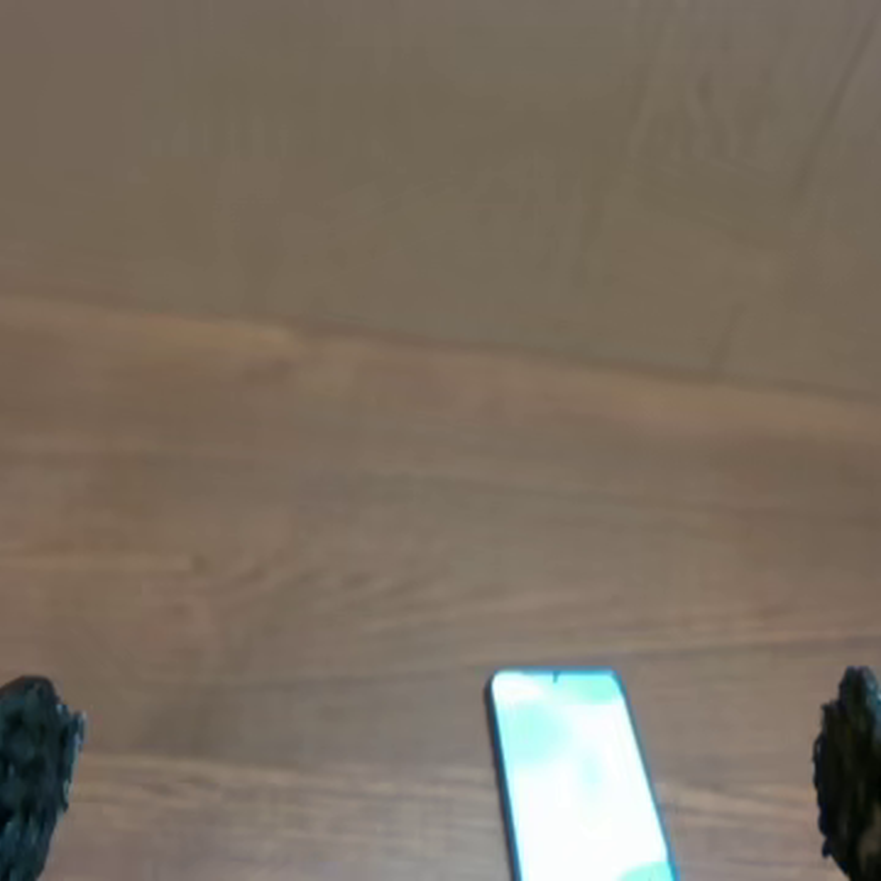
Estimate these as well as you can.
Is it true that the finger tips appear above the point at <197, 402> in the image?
no
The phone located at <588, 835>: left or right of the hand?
right
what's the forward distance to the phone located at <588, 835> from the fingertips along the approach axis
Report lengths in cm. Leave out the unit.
18.0
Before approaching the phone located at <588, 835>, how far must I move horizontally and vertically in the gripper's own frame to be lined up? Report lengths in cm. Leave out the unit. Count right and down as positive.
[6.2, 25.5]
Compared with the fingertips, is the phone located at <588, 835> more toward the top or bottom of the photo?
bottom
